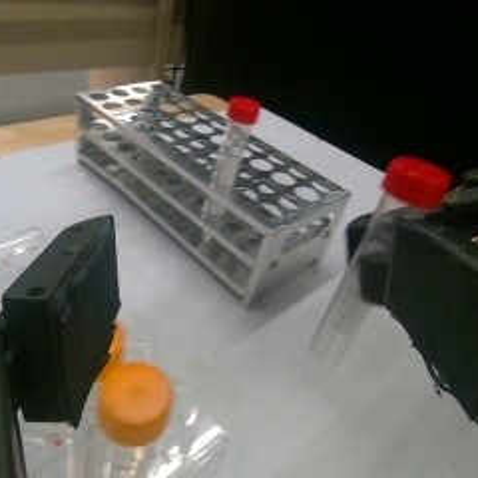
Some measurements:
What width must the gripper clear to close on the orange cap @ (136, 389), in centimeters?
roughly 1.9 centimeters
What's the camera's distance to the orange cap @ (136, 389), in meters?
Approximately 0.119 meters.
